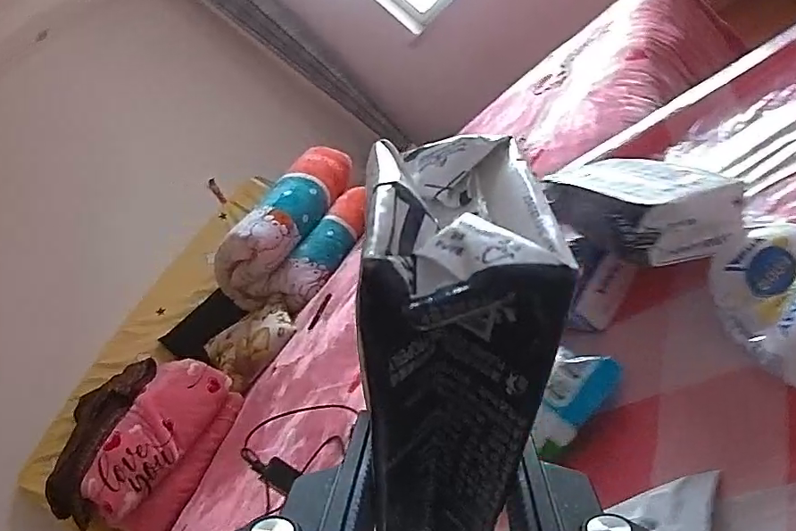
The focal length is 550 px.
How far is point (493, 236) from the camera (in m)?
0.076
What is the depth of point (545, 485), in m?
0.096
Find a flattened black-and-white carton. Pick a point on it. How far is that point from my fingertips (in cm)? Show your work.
Where the fingertips would meet: at (453, 441), depth ≈ 12.9 cm
Flattened black-and-white carton: at (458, 340), depth ≈ 7.8 cm
Ahead = object depth − fingertip depth = 7.8 − 12.9 = -5.1 cm
Right of the fingertips ≈ 0.0 cm
Down from the fingertips ≈ -2.9 cm
Straight-line distance = √(ahead² + right² + down²) = √((-5.1)² + 0.0² + (-2.9)²) = 5.9 cm
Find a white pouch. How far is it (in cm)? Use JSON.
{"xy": [793, 305], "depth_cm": 16.4}
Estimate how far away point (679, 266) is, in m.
0.265
